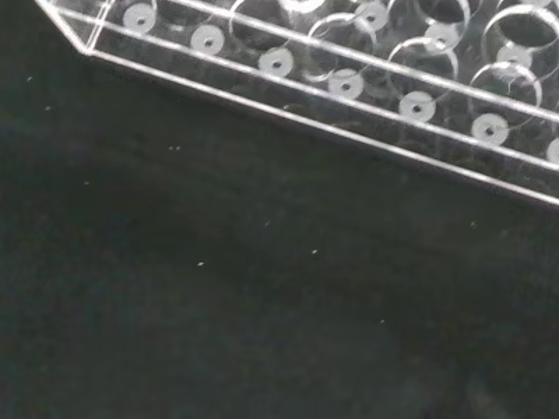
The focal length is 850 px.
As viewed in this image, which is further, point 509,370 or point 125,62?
point 125,62

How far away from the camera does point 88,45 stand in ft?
0.933

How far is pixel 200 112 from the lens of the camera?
278 mm

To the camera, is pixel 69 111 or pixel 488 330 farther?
pixel 69 111

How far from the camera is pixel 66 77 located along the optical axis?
0.937 ft

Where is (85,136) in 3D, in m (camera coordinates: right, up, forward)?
(-0.062, 0.024, 0.280)

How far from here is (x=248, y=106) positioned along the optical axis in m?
0.276

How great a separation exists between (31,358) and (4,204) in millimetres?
50

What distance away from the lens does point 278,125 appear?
27.4cm

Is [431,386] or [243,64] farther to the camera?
[243,64]

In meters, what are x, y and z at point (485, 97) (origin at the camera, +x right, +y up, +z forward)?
(0.065, 0.036, 0.265)

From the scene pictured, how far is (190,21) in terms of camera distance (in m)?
0.282

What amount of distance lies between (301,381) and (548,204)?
9.3 cm

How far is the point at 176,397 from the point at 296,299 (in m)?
0.046

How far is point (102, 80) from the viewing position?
284 mm

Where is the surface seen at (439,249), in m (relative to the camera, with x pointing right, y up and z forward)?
(0.049, -0.012, 0.259)

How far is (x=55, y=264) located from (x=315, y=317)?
0.271 ft

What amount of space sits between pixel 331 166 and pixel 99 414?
102 mm

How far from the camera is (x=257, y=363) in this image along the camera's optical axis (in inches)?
10.11

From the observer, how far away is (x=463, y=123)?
0.265 metres

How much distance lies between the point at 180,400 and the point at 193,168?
0.072m
